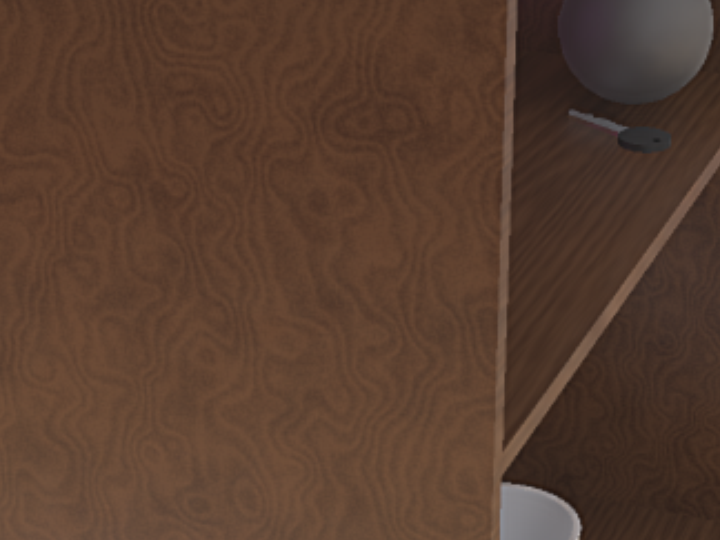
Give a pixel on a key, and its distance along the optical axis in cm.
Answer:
[625, 134], 88.1 cm

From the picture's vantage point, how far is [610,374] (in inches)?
41.14

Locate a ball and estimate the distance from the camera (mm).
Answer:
(636, 25), 884 mm

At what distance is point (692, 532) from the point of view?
1044 millimetres

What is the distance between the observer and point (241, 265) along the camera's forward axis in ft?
2.079

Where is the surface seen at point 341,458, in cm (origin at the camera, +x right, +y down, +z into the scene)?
(-0.6, 5.9, 64.7)

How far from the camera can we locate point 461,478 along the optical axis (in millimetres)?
633

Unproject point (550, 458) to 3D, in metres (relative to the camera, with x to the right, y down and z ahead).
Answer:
(0.098, 0.098, 1.077)

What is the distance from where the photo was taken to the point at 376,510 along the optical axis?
25.56 inches

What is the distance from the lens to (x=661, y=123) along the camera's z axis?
90.3cm

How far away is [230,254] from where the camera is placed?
2.079 feet

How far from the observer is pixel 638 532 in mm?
1044
